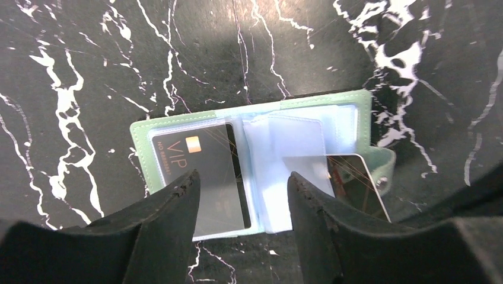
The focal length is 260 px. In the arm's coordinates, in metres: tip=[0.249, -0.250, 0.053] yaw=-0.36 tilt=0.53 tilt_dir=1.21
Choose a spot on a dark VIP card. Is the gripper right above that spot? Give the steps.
Dark VIP card: pixel (216, 173)
Spot straight below the gripper: (243, 155)
Offset right in the image ≈ -0.020 m
Offset up in the image ≈ -0.013 m
Image right, in the arm's axes = (cos(yaw), sin(yaw)) = (cos(-0.36), sin(-0.36)) = (0.936, -0.352)
Image up, in the arm's axes = (-sin(yaw), cos(yaw)) = (0.352, 0.936)
Move = offset right * image right + offset up * image up = -0.020 * (0.936, -0.352) + (-0.013) * (0.352, 0.936) = (-0.023, -0.005) m
Goal = tip + move = (0.249, -0.250) + (-0.023, -0.005) = (0.226, -0.255) m
Length of the move = sqrt((-0.023)^2 + (-0.005)^2) = 0.024 m
Lined up (within 0.02 m)? 0.024 >= 0.02, so no
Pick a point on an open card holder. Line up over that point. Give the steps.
Open card holder: pixel (285, 148)
Spot straight below the gripper: (243, 155)
Offset right in the image ≈ 0.028 m
Offset up in the image ≈ 0.005 m
Image right, in the arm's axes = (cos(yaw), sin(yaw)) = (cos(-0.36), sin(-0.36)) = (0.936, -0.352)
Image up, in the arm's axes = (-sin(yaw), cos(yaw)) = (0.352, 0.936)
Move = offset right * image right + offset up * image up = 0.028 * (0.936, -0.352) + 0.005 * (0.352, 0.936) = (0.028, -0.005) m
Goal = tip + move = (0.249, -0.250) + (0.028, -0.005) = (0.277, -0.255) m
Length of the move = sqrt(0.028^2 + (-0.005)^2) = 0.028 m
Lined up before moving (within 0.02 m)? 0.028 >= 0.02, so no
